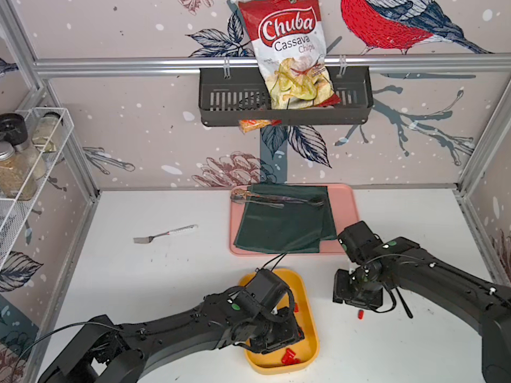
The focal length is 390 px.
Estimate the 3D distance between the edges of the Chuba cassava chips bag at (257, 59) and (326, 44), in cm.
16.0
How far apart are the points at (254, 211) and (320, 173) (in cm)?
25.4
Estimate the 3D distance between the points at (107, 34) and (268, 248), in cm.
65.8
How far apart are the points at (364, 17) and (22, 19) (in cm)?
77.9
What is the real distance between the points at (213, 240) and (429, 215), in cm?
64.8
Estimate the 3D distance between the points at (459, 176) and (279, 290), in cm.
86.3
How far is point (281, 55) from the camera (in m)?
0.847
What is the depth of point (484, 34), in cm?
91.4
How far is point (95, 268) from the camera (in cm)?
107.1
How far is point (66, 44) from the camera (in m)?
0.915
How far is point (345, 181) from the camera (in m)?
1.253
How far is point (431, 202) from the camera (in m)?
1.204
